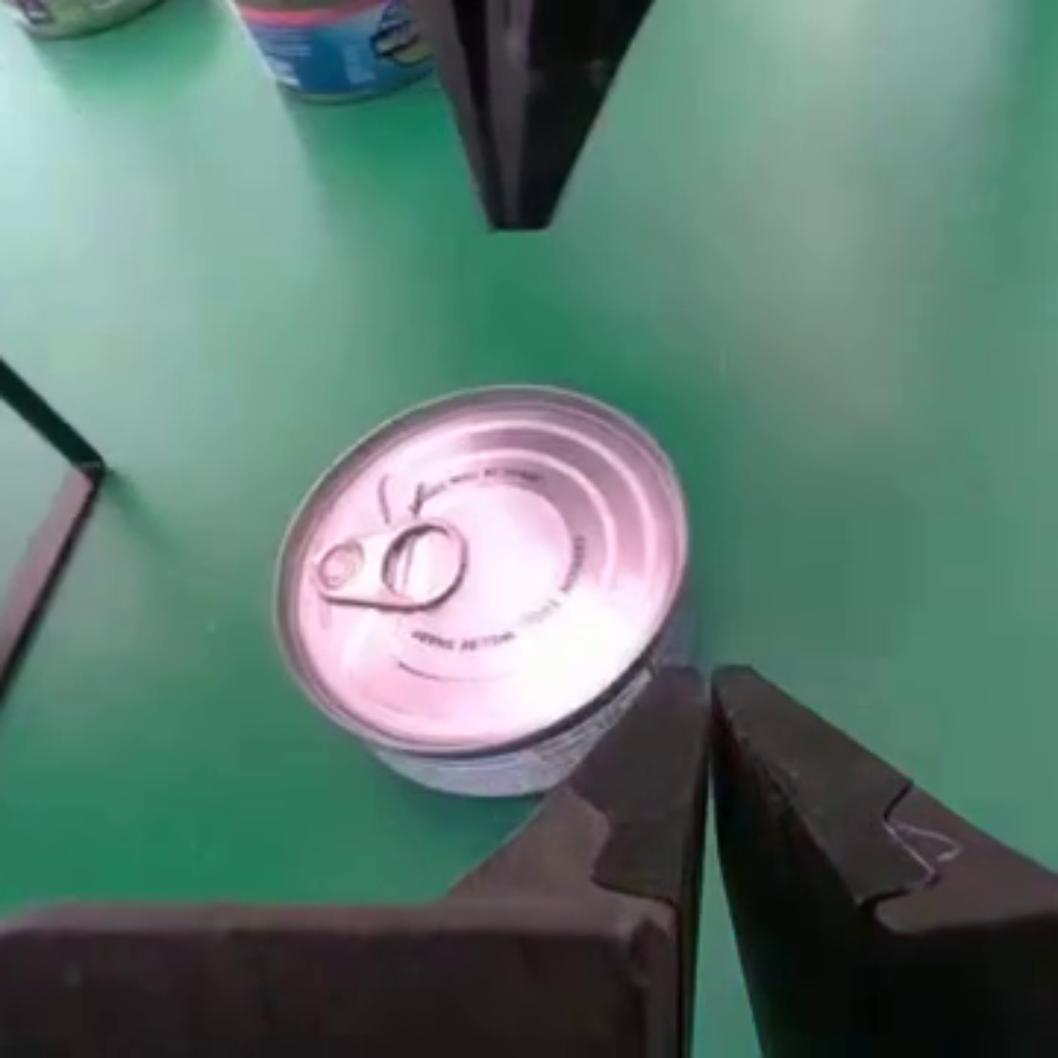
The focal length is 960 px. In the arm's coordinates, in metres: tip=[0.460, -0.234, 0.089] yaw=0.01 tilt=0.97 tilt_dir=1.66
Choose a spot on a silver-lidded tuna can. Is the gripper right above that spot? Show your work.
Silver-lidded tuna can: at (486, 577)
Going straight down, the gripper lands at: (728, 900)
Offset right in the image ≈ -0.044 m
Offset up in the image ≈ 0.055 m
Image right, in the arm's axes = (cos(yaw), sin(yaw)) = (cos(0.01), sin(0.01)) = (1.000, 0.010)
Image up, in the arm's axes = (-sin(yaw), cos(yaw)) = (-0.010, 1.000)
Move = offset right * image right + offset up * image up = -0.044 * (1.000, 0.010) + 0.055 * (-0.010, 1.000) = (-0.045, 0.055) m
Goal = tip + move = (0.460, -0.234) + (-0.045, 0.055) = (0.415, -0.179) m
Distance to move = sqrt((-0.045)^2 + 0.055^2) = 0.071 m
Lined up (within 0.02 m)? 0.071 >= 0.02, so no
